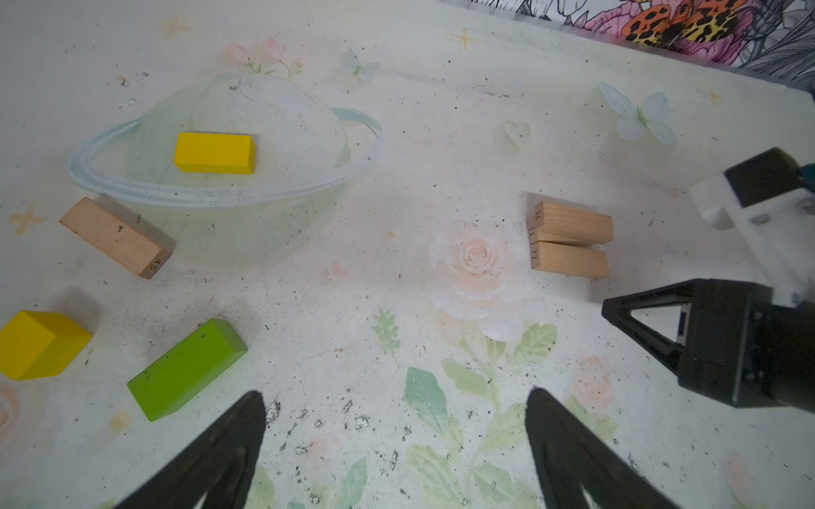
Straight-line distance, gripper fingertips to the green block? Answer in cm. Looks like 18.0cm.
How far past the fingertips, in the pointing direction, is the yellow cube at (207,152)? Answer in cm. 20.2cm.
Check the distance from my fingertips to the tan plank at (114,237). Answer in cm. 26.2cm.
